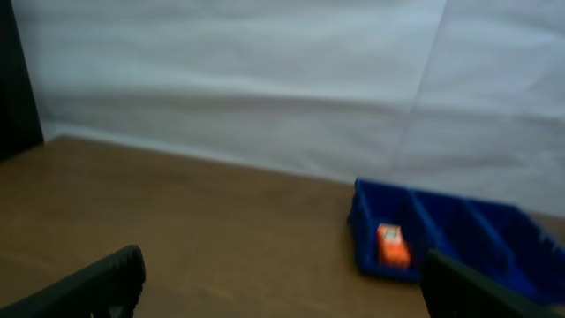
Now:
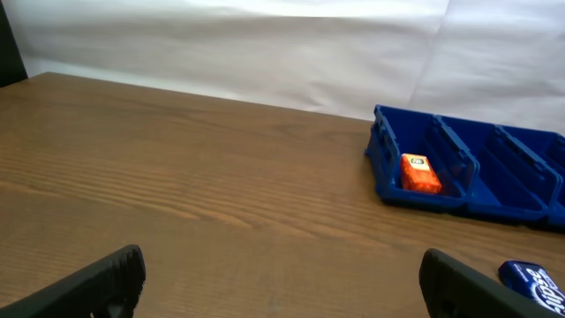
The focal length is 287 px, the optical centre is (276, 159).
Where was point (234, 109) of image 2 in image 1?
[231, 172]
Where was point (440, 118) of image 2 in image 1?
[412, 193]
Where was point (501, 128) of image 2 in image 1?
[468, 203]
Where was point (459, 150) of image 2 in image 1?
[427, 227]
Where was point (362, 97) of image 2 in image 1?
[347, 163]
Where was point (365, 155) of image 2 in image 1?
[347, 222]
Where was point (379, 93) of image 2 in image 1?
[361, 160]
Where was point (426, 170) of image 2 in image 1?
[399, 242]
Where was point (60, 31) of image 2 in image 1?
[77, 100]
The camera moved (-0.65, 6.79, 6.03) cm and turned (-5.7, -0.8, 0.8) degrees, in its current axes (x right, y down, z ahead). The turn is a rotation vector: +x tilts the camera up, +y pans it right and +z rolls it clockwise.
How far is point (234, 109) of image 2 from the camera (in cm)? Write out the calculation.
Match in image 1: (231, 172)
Lens distortion: small
Corrected for the turn = (231, 172) rotated by (5.7, 0.8, -0.8) degrees = (235, 144)
Shift in y = 144 - 109 = 35 px
Pixels from centre = 144 - 159 = -15 px
Depth = (focal length * move down - pixels from centre * move ahead) / shift = (287 * 6.79 - (-15) * 6.03) / 35 = (1948.73 - (-90.45)) / 35 = 2039.18 / 35 = 58.3 cm
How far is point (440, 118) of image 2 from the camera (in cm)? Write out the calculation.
Match in image 1: (412, 193)
Lens distortion: small
Corrected for the turn = (412, 193) rotated by (5.7, 0.8, -0.8) degrees = (416, 162)
Shift in y = 162 - 118 = 44 px
Pixels from centre = 162 - 159 = 3 px
Depth = (focal length * move down - pixels from centre * move ahead) / shift = (287 * 6.79 - 3 * 6.03) / 44 = (1948.73 - 18.09) / 44 = 1930.64 / 44 = 43.9 cm
